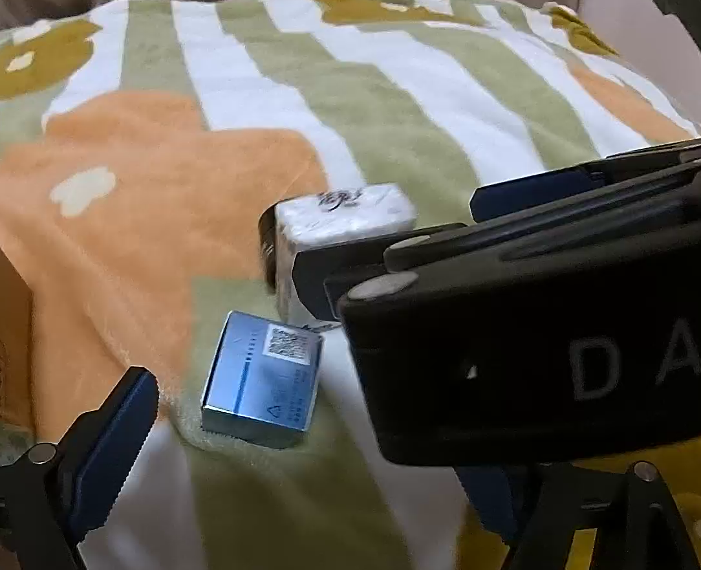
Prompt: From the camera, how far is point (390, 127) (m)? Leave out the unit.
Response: 0.239

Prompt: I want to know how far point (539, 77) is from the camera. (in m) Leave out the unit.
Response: 0.282

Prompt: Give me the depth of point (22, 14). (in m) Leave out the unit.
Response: 0.467

